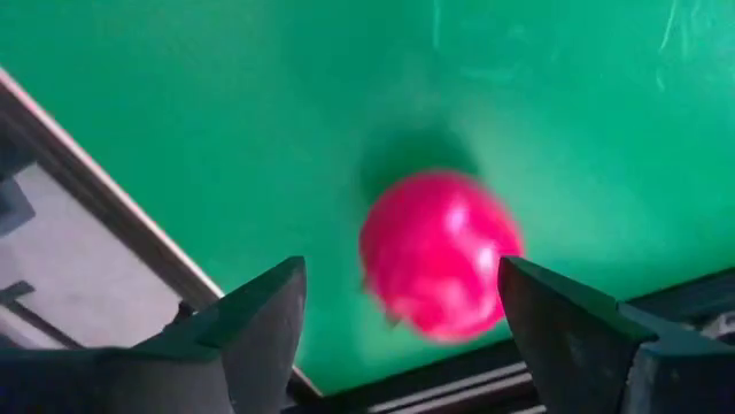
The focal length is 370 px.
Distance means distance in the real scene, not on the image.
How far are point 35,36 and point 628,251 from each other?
304mm

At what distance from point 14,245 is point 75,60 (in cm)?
14.2

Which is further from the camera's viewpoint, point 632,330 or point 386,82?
point 386,82

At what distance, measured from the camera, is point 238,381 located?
0.06 m

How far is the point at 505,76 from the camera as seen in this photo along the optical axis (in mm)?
158

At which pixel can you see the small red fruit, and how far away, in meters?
(436, 270), 0.144 meters

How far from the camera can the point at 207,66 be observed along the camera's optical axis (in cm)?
15.7

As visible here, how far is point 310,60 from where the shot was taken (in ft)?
0.51

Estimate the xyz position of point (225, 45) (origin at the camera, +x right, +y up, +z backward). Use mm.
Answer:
(-63, 67, -153)

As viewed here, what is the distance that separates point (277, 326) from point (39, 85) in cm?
17.2

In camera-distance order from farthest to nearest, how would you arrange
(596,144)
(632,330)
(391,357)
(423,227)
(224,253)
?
1. (391,357)
2. (224,253)
3. (596,144)
4. (423,227)
5. (632,330)

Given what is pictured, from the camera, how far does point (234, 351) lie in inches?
2.38

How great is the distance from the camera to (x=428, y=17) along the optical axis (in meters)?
0.15

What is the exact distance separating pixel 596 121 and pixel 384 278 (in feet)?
0.40

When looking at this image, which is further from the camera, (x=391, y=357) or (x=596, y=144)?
(x=391, y=357)

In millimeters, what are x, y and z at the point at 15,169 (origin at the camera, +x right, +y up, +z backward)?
(-191, 19, -193)

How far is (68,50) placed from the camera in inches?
6.06

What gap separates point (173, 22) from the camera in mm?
148
